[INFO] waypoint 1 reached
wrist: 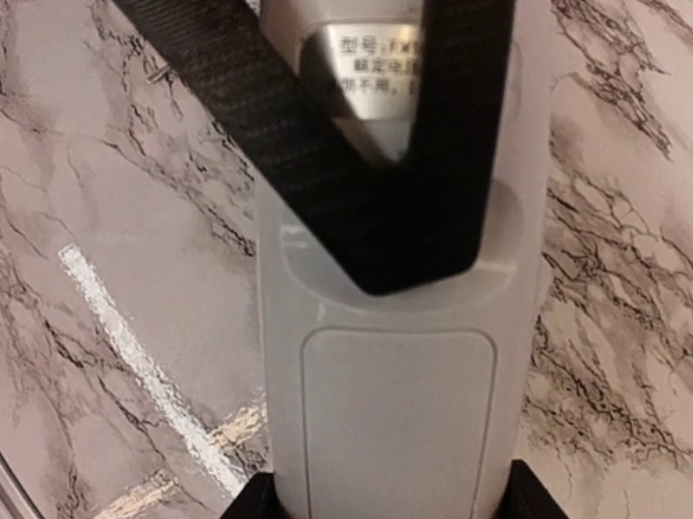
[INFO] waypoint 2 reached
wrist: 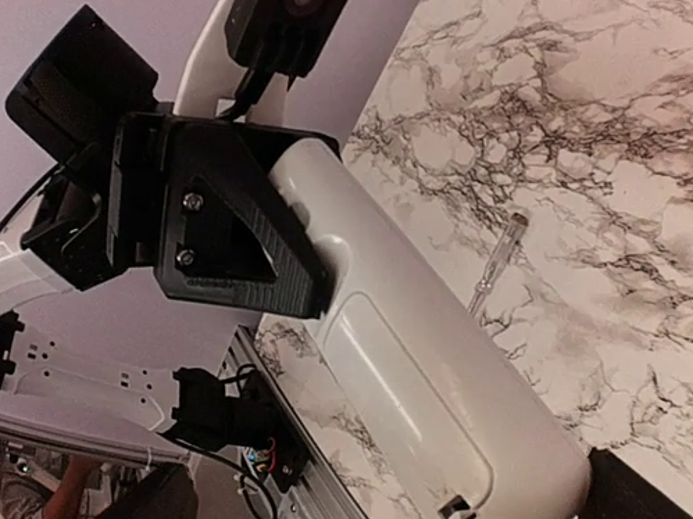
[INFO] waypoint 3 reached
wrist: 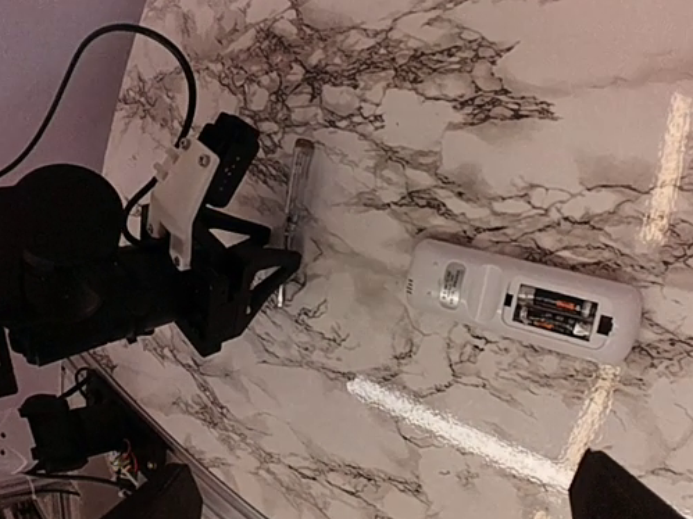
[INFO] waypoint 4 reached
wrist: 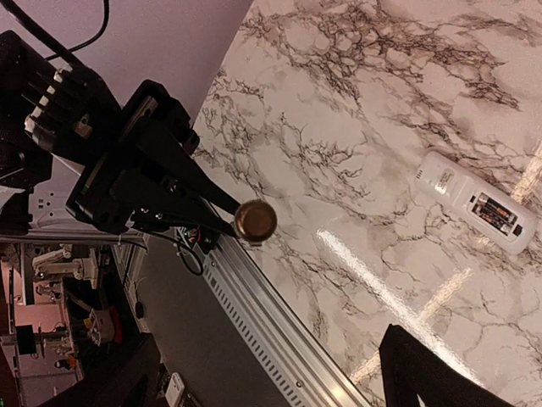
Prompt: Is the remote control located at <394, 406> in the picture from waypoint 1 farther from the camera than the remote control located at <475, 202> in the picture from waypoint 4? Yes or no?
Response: no

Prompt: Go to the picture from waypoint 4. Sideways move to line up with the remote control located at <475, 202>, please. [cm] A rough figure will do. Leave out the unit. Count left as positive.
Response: -20

